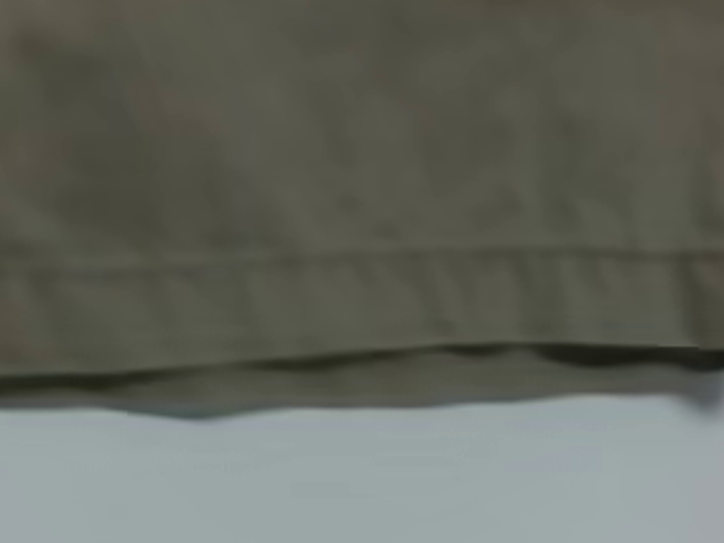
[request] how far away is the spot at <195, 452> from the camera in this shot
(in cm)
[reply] approximately 30.6 cm
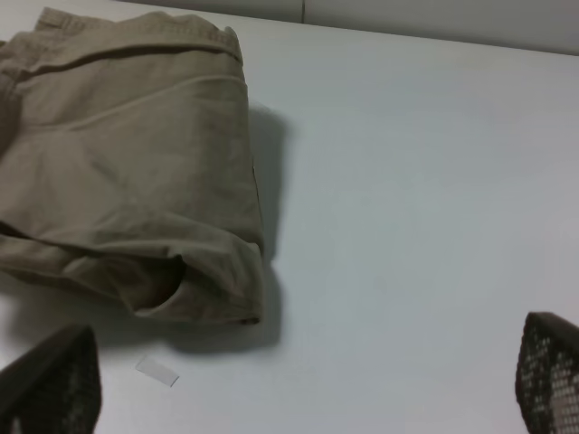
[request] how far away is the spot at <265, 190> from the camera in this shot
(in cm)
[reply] approximately 48.6 cm
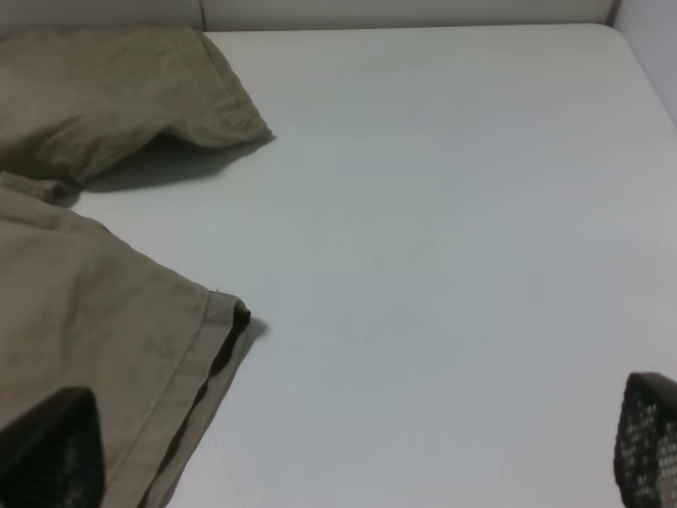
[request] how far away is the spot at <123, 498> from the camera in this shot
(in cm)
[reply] approximately 35.7 cm
